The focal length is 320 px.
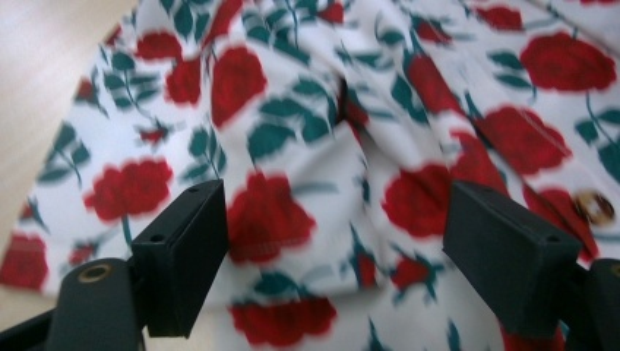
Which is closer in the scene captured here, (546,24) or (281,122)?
(281,122)

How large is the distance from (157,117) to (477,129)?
0.147m

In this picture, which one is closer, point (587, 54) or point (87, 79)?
point (587, 54)

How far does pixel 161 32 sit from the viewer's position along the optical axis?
18.0cm

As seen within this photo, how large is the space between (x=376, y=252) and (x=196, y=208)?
5.6 cm

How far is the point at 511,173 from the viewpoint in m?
0.107

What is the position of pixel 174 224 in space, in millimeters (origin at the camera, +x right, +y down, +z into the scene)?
(-29, 10, 68)

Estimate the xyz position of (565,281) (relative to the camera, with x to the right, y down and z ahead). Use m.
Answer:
(0.049, 0.020, 0.061)

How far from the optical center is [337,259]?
98 millimetres

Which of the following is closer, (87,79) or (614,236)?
(614,236)

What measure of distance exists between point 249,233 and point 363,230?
36mm

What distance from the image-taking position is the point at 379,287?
0.354 ft

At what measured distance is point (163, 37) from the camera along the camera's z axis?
0.180 meters

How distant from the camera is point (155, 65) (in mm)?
174

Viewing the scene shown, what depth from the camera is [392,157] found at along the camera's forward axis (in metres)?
0.120

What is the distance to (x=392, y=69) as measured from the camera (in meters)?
0.120

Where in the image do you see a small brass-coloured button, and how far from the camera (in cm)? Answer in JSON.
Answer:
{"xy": [594, 206], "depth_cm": 10.6}

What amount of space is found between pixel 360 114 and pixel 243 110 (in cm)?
3.8
